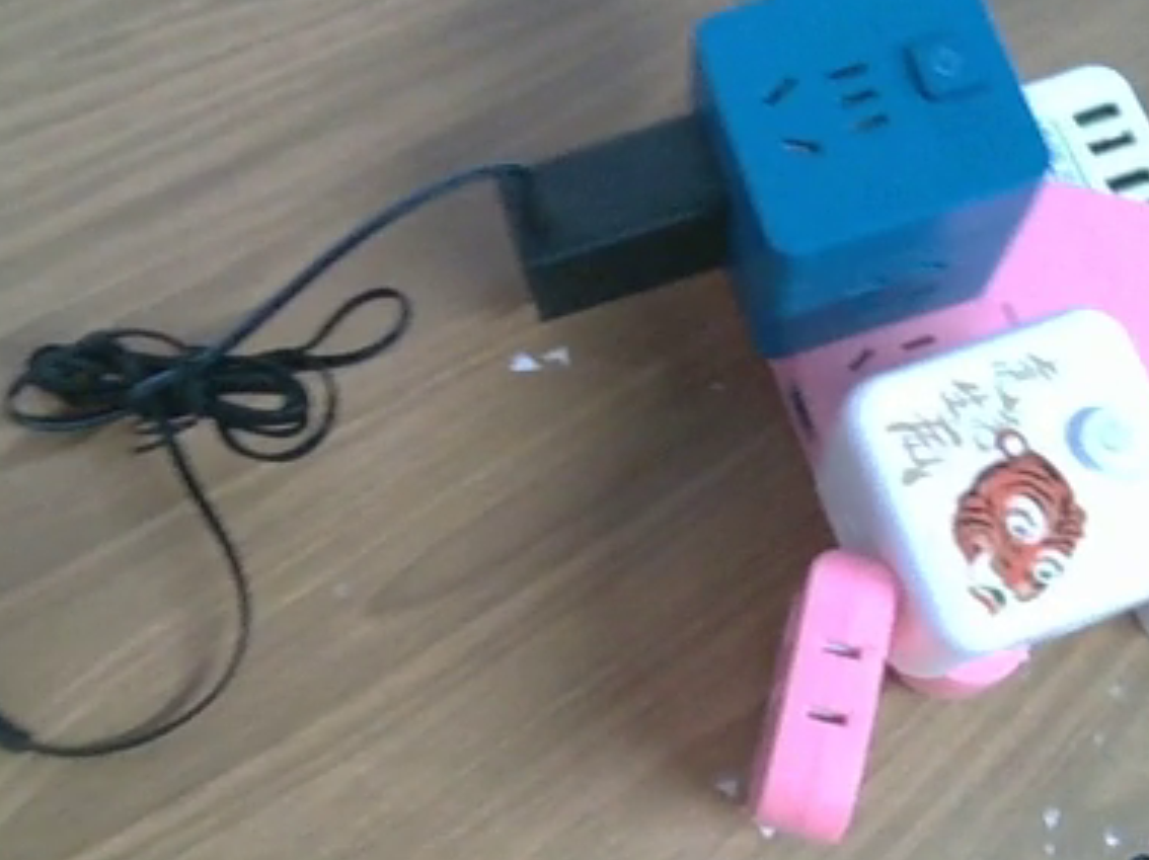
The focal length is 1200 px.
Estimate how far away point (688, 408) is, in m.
0.311
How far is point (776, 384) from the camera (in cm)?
32.1
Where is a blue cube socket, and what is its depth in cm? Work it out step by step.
Pixel: (873, 132)
Edges: (730, 191), (1022, 97)
Span in the image = sqrt((1022 - 730)^2 + (191 - 97)^2) = 307 px
Actual span ≈ 6.0 cm
Depth = focal length * actual span / span in the image = 1200 * 6.0 / 307 = 23.5 cm
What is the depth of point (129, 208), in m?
0.287
